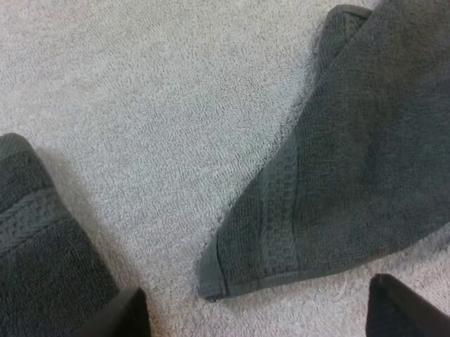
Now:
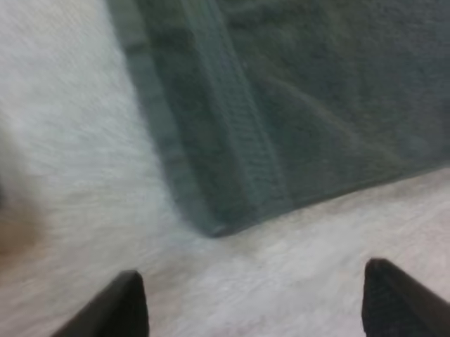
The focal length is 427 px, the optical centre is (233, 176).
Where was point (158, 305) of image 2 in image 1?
out of view
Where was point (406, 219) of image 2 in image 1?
out of view
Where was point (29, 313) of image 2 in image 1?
out of view
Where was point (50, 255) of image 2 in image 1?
out of view
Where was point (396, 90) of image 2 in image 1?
out of view
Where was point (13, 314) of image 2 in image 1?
out of view
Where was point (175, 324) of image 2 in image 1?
out of view
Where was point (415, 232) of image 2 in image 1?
out of view
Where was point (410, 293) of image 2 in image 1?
on the gripper
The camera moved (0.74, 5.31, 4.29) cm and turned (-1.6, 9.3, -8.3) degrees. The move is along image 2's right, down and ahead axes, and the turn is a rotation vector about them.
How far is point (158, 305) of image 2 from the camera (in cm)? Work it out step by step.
In image 1: out of view, so can't triangulate
Depth ≈ 22.3 cm
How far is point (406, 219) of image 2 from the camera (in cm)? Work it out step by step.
In image 1: out of view, so can't triangulate
Depth ≈ 28.0 cm
